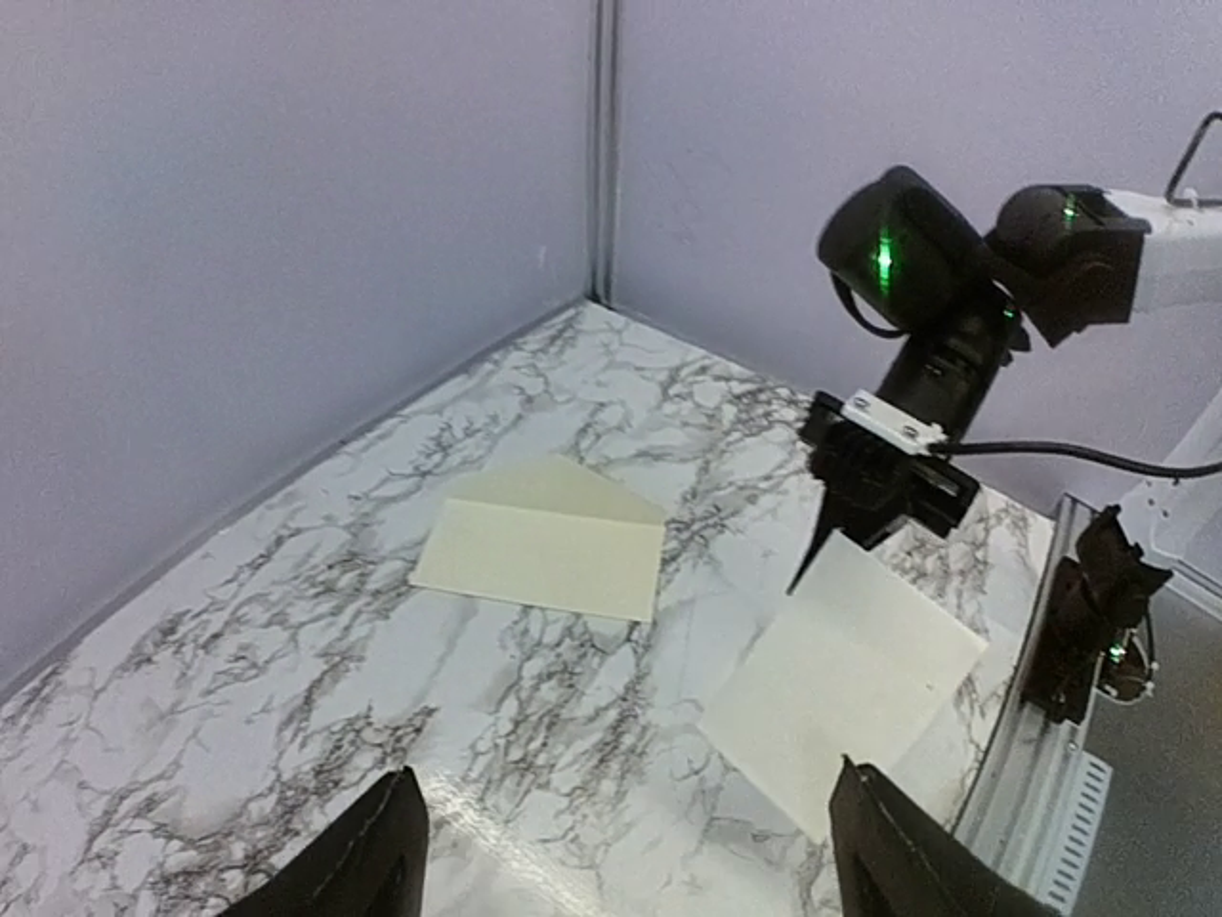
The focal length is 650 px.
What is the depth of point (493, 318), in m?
0.829
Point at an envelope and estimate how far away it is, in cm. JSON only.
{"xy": [545, 545], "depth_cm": 59.4}
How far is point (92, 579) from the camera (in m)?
0.490
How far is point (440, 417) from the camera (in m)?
0.726
